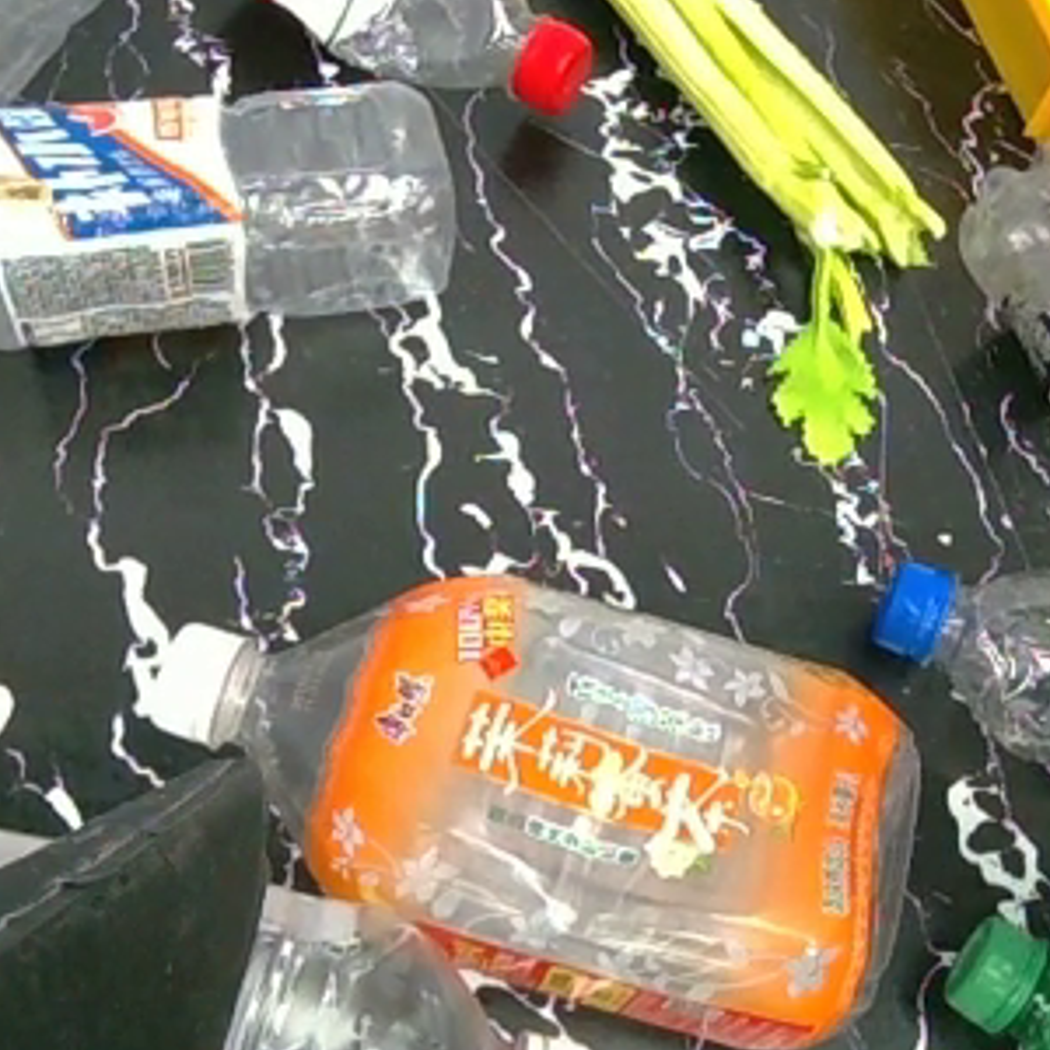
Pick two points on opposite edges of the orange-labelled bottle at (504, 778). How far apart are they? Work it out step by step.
Physical span ≈ 19.6 cm
Edges: (183, 685), (906, 895)
Apparent span = sqrt((906 - 183)^2 + (895 - 685)^2) = 753 px
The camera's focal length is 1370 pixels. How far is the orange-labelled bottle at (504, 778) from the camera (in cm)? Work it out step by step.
Depth = focal length * physical span / apparent span = 1370 * 19.6 / 753 = 35.7 cm
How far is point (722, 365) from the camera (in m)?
0.50
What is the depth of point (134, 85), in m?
0.50
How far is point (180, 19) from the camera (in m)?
0.52
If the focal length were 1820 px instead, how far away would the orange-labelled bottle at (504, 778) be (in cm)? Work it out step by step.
Depth = focal length * physical span / apparent span = 1820 * 19.6 / 753 = 47.4 cm
